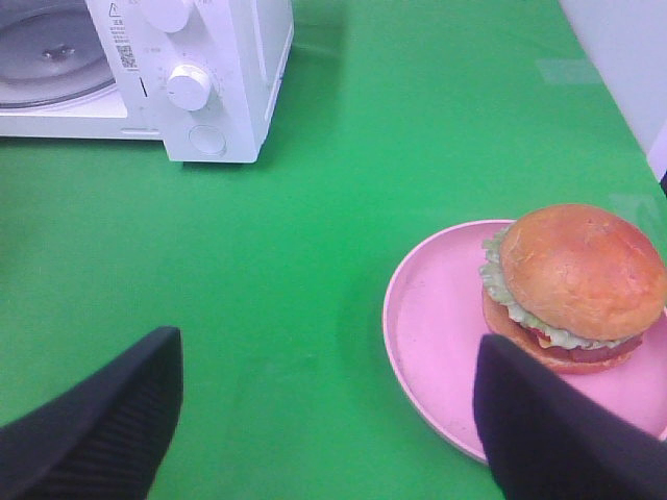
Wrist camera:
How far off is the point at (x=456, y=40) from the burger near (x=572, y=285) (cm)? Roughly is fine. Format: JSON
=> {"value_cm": 47}
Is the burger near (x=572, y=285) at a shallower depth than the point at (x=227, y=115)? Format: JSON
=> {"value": true}
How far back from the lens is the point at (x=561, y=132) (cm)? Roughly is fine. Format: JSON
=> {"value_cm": 57}
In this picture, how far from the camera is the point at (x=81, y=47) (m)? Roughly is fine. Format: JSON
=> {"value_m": 0.62}
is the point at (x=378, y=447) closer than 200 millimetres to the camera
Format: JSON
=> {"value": false}
